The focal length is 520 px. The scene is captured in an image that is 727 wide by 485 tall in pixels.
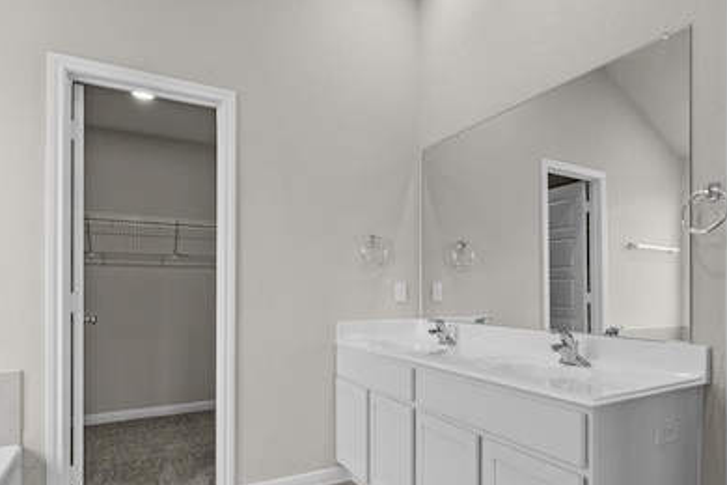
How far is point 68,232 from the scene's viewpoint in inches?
102

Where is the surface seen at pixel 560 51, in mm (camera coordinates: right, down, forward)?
(885, -848, 2224)

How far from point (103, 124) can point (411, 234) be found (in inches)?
116

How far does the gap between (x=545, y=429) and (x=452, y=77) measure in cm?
220

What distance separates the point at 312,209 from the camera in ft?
9.98

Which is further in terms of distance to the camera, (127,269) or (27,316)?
(127,269)

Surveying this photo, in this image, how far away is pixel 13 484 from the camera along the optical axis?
7.59 ft

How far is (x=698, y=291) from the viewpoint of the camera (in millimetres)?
1539

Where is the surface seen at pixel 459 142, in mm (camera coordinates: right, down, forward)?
(565, -562, 2912)

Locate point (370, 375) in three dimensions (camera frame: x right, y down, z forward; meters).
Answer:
(0.05, 0.66, 2.55)

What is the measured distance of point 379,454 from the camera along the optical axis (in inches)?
95.4

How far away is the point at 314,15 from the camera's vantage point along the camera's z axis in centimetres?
314

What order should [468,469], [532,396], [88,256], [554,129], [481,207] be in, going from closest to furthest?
1. [532,396]
2. [468,469]
3. [554,129]
4. [481,207]
5. [88,256]

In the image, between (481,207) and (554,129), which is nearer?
(554,129)

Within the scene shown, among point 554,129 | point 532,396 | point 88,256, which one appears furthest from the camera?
point 88,256

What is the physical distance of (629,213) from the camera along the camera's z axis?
1.84 m

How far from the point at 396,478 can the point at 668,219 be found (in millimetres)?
1583

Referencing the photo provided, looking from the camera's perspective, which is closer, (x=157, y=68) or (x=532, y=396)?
(x=532, y=396)

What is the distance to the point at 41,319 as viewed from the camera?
2.50 meters

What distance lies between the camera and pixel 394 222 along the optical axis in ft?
10.6

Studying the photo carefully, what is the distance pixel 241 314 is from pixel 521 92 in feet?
5.98

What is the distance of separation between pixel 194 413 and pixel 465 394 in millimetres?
3770

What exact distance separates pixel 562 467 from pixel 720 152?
1123 mm
